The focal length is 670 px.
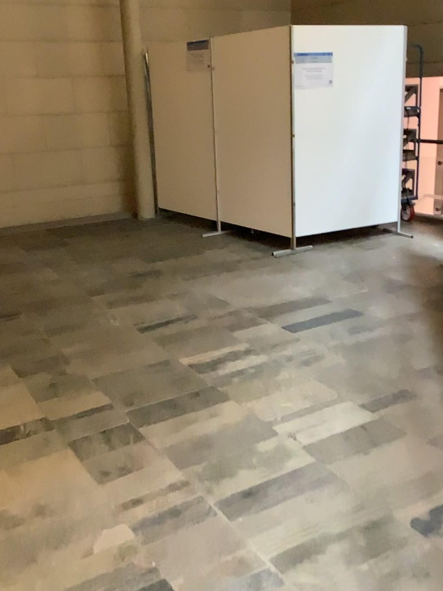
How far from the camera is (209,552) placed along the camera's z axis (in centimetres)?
223

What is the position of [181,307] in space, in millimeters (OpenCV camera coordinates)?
(-280, 81, 4690)

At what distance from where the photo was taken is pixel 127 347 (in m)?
4.02

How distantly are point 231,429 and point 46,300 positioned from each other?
7.88ft

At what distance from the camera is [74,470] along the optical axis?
2.74m

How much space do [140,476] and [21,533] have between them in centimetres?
50

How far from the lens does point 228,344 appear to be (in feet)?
13.1

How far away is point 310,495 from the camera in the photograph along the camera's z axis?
2499 mm

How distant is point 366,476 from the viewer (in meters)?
2.60

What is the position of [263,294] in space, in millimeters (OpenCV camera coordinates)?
(303, -8, 4852)

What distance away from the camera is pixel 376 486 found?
8.32 ft

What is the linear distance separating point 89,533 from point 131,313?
2.37m

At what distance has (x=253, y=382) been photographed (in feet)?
11.4

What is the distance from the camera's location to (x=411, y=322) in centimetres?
417

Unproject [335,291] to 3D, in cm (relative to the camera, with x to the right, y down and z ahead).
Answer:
(83, -3, 484)
